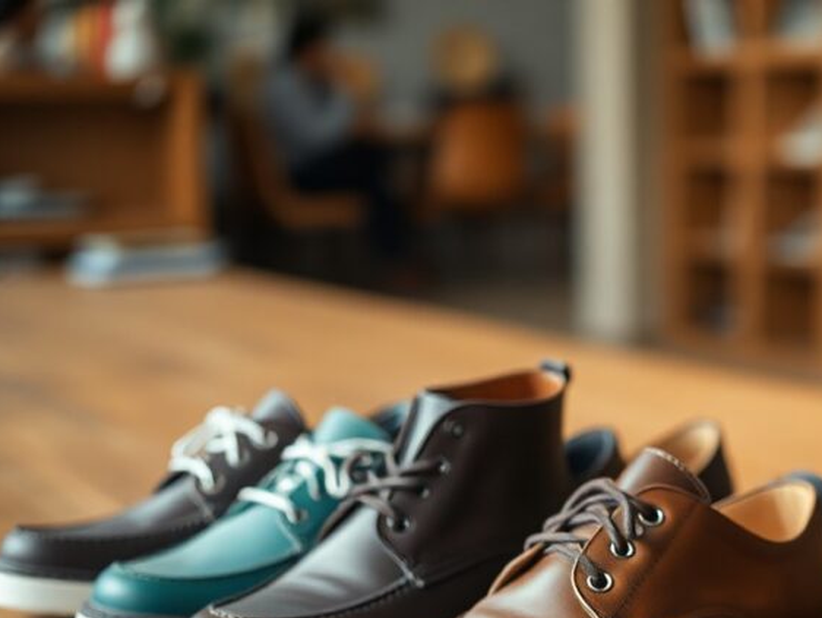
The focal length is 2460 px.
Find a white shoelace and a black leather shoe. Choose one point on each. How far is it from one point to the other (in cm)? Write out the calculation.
White shoelace: pixel (312, 472), depth: about 117.9 cm
Black leather shoe: pixel (145, 522), depth: about 125.0 cm
Offset across the image: about 9.9 cm
Depth offset = 125.0 - 117.9 = 7.1 cm
Total distance = sqrt(offset across the image^2 + depth offset^2) = sqrt(9.9^2 + 7.1^2) = 12.2 cm
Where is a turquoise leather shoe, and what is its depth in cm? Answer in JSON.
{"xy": [236, 539], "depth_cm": 117.3}
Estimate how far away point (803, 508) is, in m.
1.102
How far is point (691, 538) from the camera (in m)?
1.034
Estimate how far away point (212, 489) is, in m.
1.252
